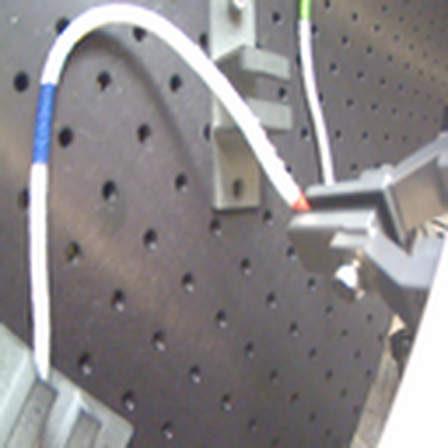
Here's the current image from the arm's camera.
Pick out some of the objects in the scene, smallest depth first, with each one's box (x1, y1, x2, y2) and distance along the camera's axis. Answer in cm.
gray slotted block: [7, 382, 56, 448]; 9.9 cm
gray slotted block: [0, 326, 35, 448]; 11.2 cm

